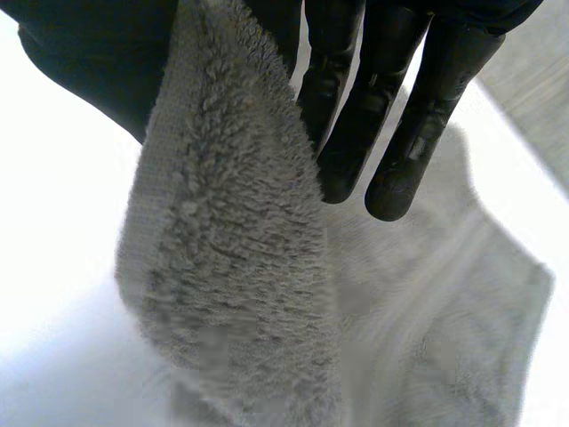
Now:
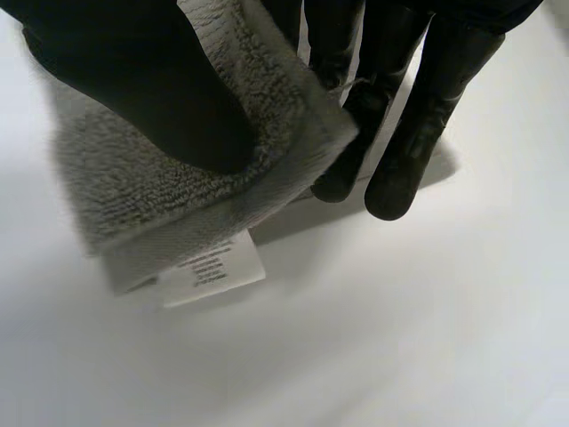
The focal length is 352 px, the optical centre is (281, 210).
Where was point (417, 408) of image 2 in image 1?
out of view
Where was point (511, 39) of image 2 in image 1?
[540, 238]
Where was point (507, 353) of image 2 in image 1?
out of view
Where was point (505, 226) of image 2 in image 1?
out of view
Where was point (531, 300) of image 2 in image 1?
out of view
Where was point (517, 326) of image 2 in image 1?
out of view
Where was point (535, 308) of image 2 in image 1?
out of view
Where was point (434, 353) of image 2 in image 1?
out of view
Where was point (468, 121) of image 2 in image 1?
[531, 363]
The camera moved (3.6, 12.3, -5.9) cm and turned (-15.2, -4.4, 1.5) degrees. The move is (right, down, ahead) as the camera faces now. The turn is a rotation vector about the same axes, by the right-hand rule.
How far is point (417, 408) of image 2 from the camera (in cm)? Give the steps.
Same point in image 1: out of view, so can't triangulate
Estimated depth: about 26.2 cm
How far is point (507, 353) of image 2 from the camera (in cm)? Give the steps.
Same point in image 1: out of view, so can't triangulate
Estimated depth: about 29.3 cm
